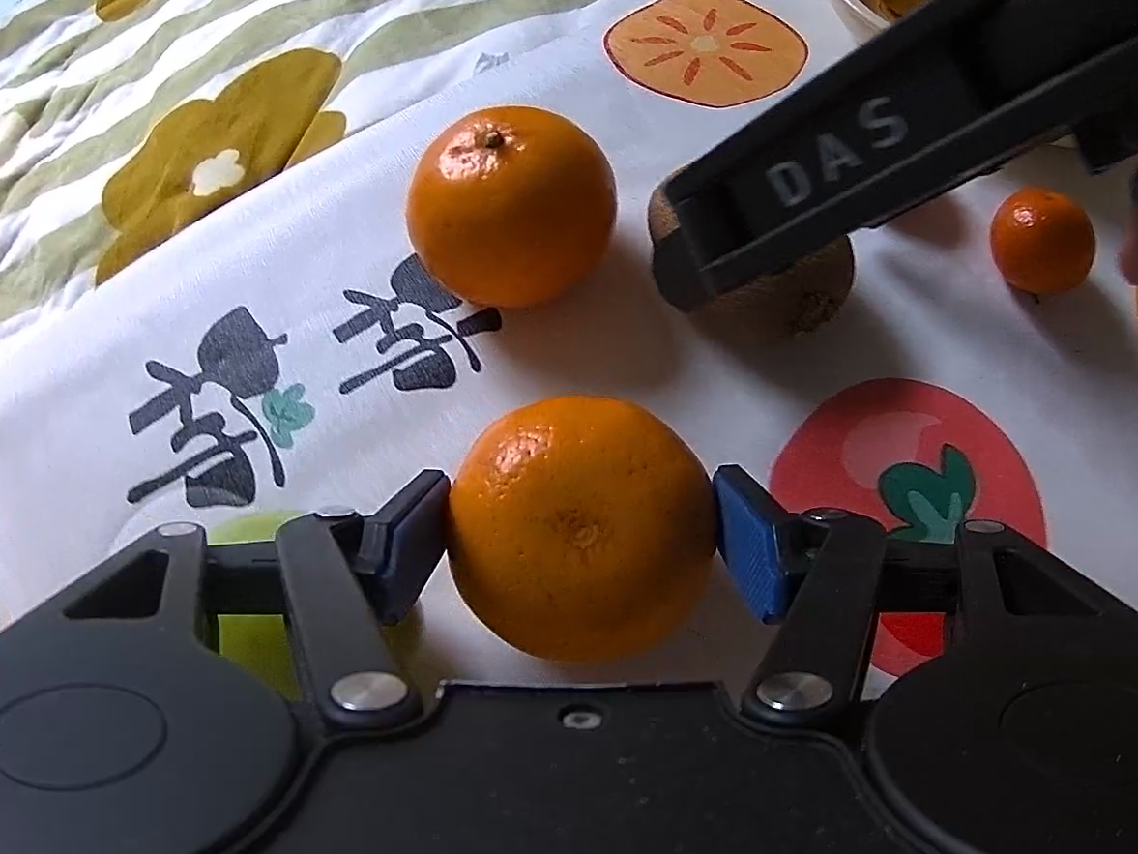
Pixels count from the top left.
(1) Left or right: which direction should I push the printed cloth near [933, 328] to close its gap with the photo's centre line?
Solution: left
(2) If the camera pans right, will the printed cloth near [933, 328] drift toward the middle of the frame?
Solution: yes
